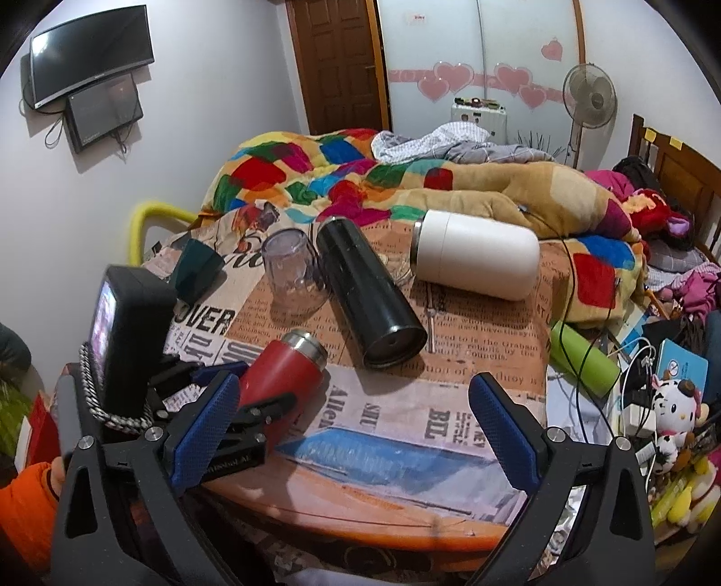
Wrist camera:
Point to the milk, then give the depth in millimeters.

Not in the image.

